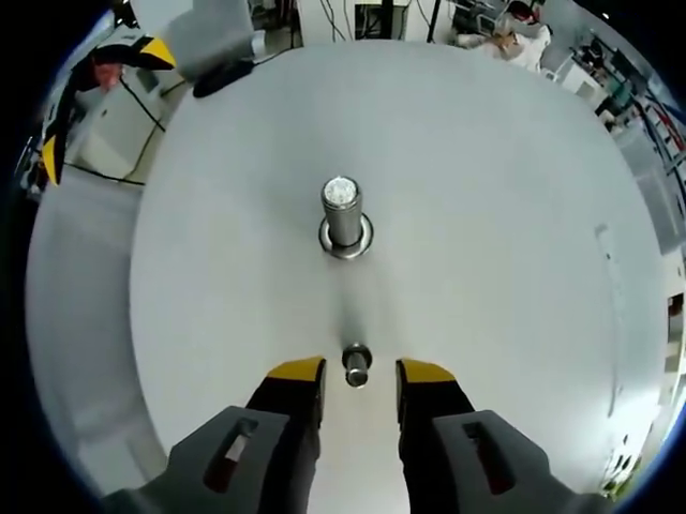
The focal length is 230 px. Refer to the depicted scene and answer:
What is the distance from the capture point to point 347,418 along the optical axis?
0.133 m

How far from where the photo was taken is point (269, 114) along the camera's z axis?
0.208m

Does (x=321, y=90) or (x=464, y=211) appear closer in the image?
(x=464, y=211)

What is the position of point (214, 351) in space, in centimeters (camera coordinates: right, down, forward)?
(-10.8, 7.1, 14.6)

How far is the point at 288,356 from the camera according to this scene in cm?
14.6

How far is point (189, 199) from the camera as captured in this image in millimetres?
182

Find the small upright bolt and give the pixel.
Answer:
[356,363]

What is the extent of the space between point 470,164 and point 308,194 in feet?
0.509

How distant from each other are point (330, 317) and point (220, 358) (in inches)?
3.78

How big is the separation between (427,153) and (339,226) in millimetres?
130

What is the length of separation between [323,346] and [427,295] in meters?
0.081

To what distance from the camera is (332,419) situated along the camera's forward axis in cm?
13.3

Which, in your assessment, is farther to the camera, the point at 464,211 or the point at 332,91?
the point at 332,91

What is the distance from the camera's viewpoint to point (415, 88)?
0.714ft

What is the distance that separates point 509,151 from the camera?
192mm

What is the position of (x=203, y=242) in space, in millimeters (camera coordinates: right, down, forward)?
(-131, -18, 169)

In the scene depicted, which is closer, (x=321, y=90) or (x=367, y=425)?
(x=367, y=425)

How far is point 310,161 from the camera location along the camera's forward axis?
18.6 centimetres
